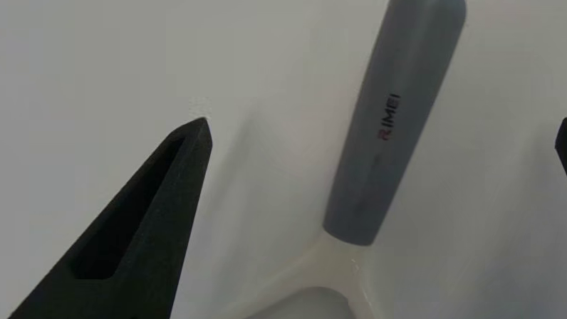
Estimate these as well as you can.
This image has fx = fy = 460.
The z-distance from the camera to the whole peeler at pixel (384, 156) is 0.13 meters.
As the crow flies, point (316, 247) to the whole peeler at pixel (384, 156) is 0.05 meters.
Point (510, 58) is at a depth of 0.14 meters.
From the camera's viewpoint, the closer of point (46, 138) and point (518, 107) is point (518, 107).
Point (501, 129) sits 0.14 meters from the camera.
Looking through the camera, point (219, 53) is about 0.16 meters away.
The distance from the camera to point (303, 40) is 0.15 meters.
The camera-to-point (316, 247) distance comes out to 0.16 meters.
